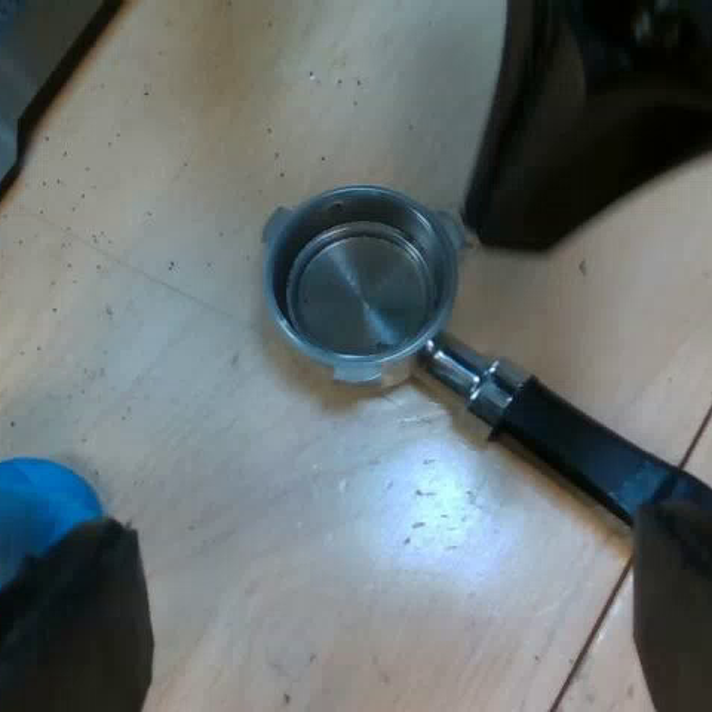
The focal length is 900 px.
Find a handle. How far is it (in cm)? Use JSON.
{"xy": [582, 447], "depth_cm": 27.7}
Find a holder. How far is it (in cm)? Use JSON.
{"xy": [361, 282], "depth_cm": 29.5}
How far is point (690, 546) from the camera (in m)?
0.10
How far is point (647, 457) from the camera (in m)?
0.28
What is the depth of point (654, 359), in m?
0.31
